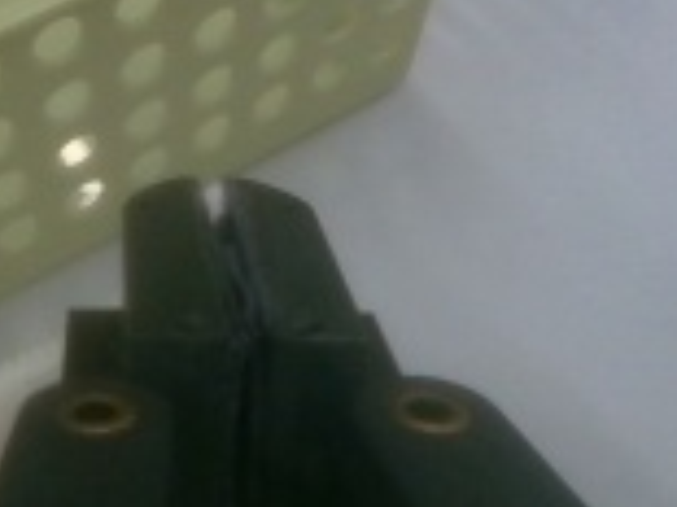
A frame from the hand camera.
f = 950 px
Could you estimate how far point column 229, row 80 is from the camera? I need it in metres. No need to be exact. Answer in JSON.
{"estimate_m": 0.18}
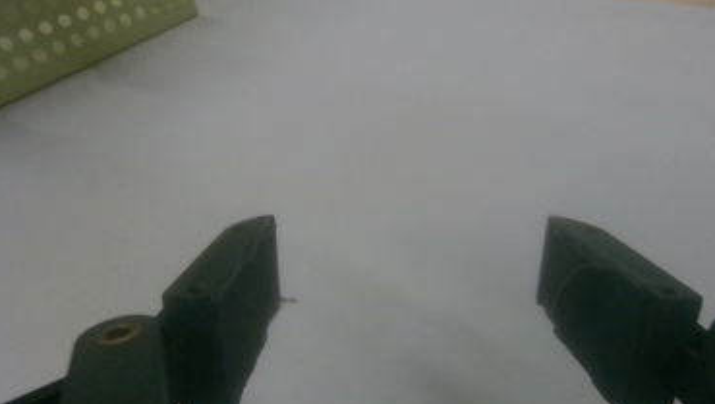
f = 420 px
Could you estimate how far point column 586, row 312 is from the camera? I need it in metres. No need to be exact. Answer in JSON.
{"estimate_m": 0.08}
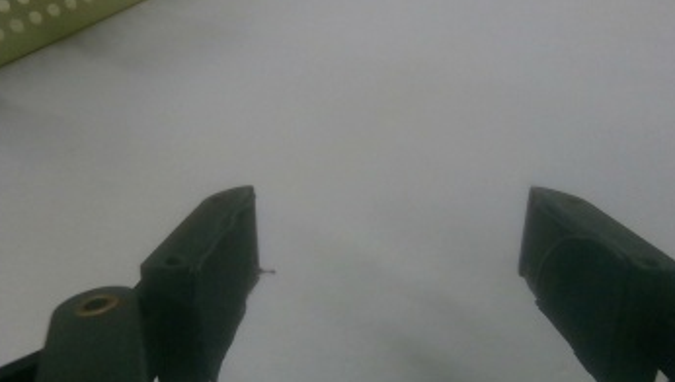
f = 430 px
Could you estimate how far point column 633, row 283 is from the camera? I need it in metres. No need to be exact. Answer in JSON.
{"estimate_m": 0.06}
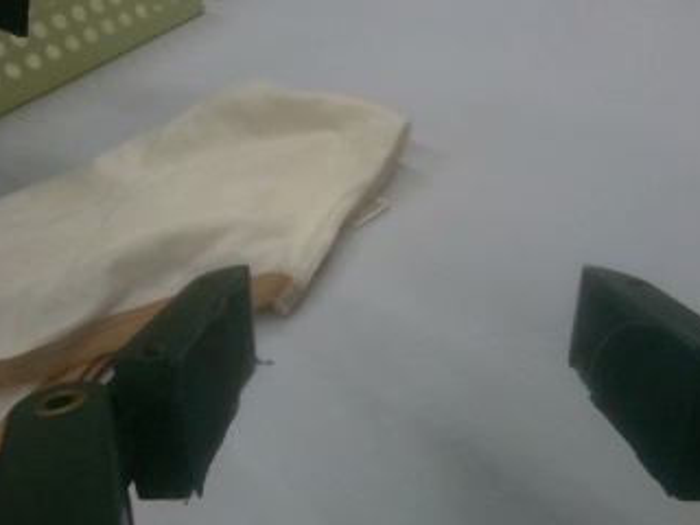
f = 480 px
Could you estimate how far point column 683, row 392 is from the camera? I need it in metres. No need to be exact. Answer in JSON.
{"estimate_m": 0.07}
